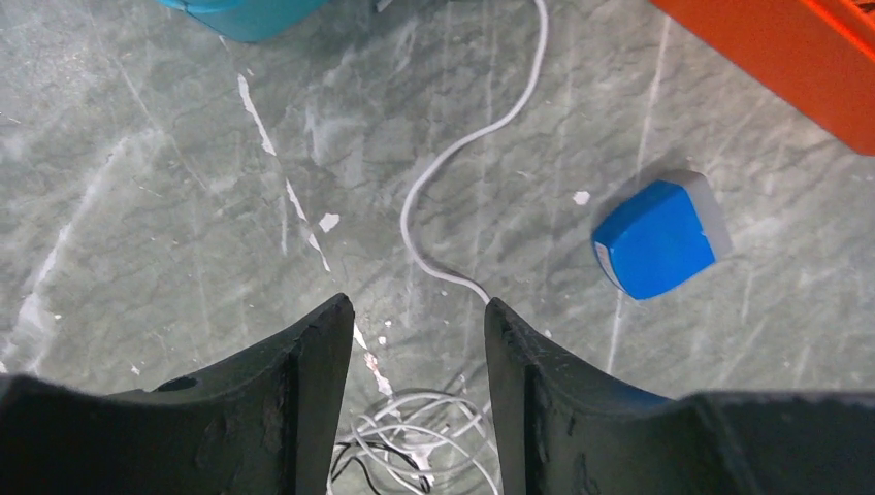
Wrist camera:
Operator: Side of the orange tray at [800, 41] with respect to the end effector: left or right?
Robot: right
Operator: Side of the small blue block at [660, 237] with respect to the end effector: left or right?
Robot: right
Operator: Along the tool's pointing axis, how far past the tip is the orange tray (m)? Number only.
Robot: 0.08
